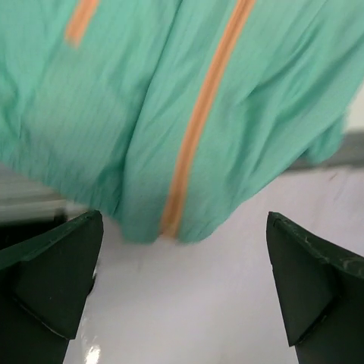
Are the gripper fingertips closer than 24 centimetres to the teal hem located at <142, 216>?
Yes

